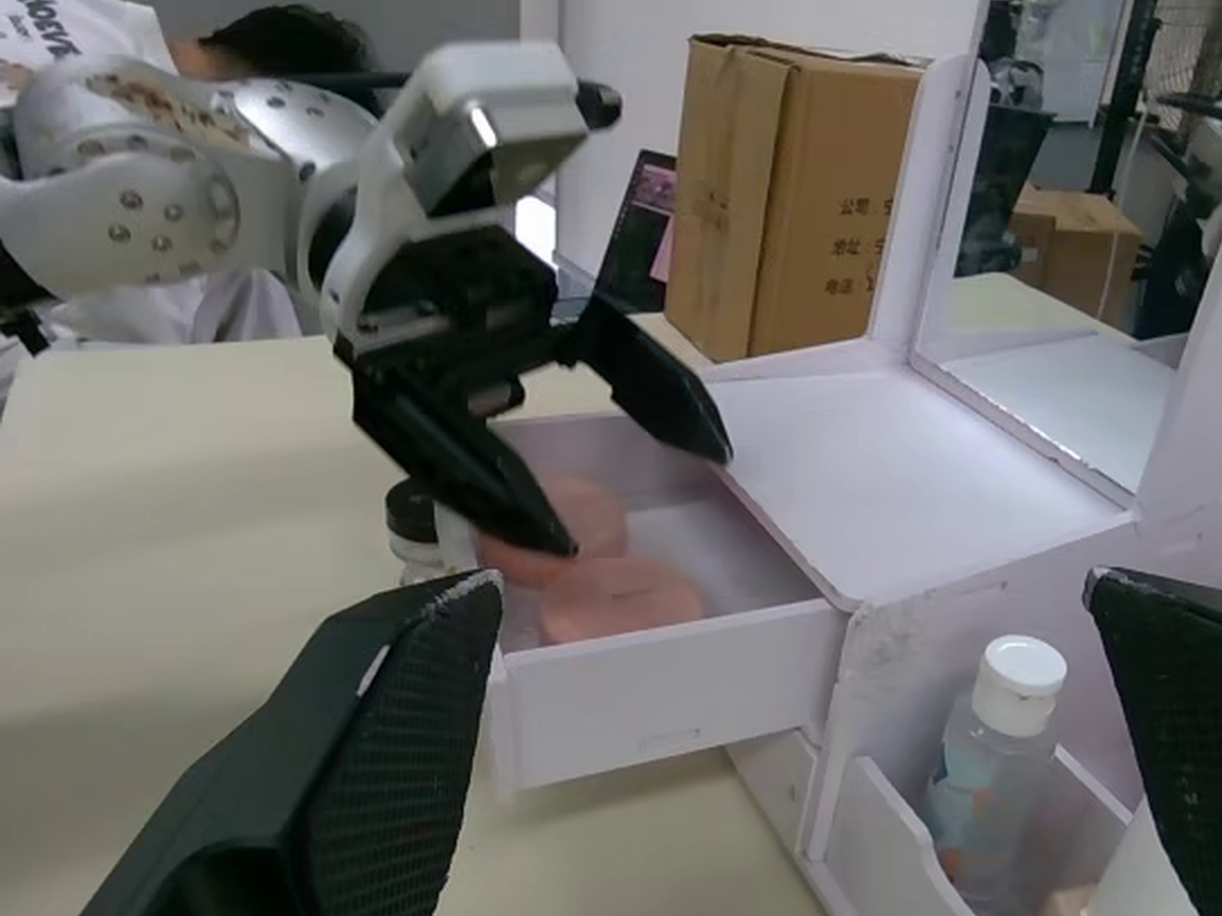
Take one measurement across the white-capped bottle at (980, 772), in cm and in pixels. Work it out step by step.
Real span ≈ 2.8 cm
Endpoints: (941, 761), (1040, 790)
Span in the image = sqrt((1040 - 941)^2 + (790 - 761)^2) = 103 px
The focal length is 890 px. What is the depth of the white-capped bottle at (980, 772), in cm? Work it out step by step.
Distance = focal length * real span / span in the image = 890 * 2.8 / 103 = 24.2 cm
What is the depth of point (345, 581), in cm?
41.9
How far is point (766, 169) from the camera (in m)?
0.611
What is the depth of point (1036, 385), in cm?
37.6
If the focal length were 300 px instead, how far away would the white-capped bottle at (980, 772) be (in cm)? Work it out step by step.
Distance = focal length * real span / span in the image = 300 * 2.8 / 103 = 8.2 cm
